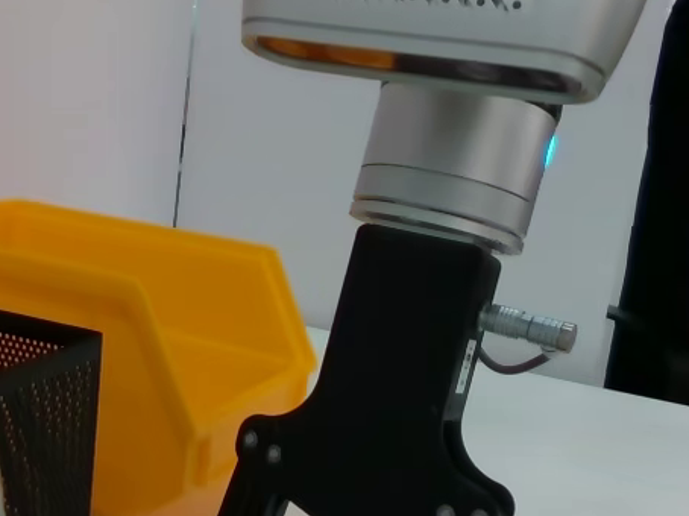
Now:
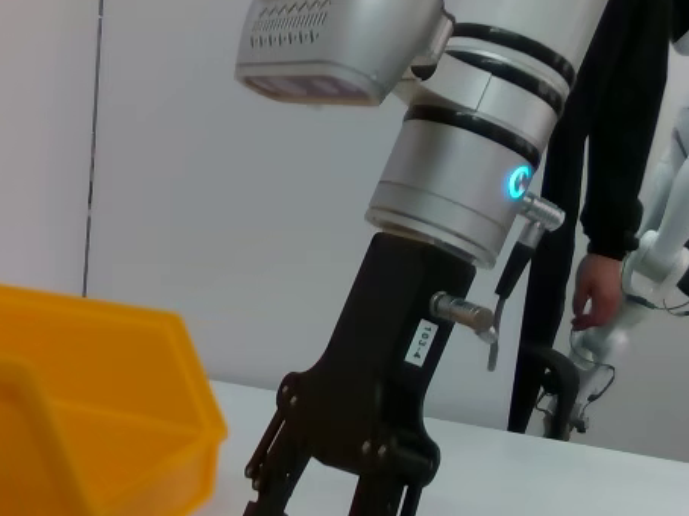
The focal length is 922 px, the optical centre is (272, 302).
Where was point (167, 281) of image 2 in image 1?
[257, 222]
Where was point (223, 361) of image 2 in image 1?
[309, 304]
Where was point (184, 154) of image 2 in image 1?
[279, 95]
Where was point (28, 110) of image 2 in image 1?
[129, 47]
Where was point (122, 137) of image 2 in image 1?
[218, 77]
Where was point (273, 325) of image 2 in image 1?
hidden
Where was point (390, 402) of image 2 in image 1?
moved
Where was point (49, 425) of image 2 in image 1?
[155, 341]
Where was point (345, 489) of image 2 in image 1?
hidden
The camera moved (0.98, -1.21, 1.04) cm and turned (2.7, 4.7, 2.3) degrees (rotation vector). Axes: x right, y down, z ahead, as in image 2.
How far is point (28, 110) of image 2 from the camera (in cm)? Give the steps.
In image 1: (129, 47)
Lens distortion: small
With the camera's turn undone = (129, 47) rotated by (-2.7, -4.7, -2.3) degrees = (43, 97)
Parallax in x = 43 - 28 = 15 px
Pixels from centre = 43 - 272 = -229 px
Depth = (focal length × move right - pixels from centre × move ahead) / parallax = (922 × 0.98 - (-229) × 1.04) / 15 = (903.56 - (-238.16)) / 15 = 1141.72 / 15 = 76.1 cm
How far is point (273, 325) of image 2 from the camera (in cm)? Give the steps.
In image 1: hidden, so can't triangulate
Depth ≈ 83.8 cm
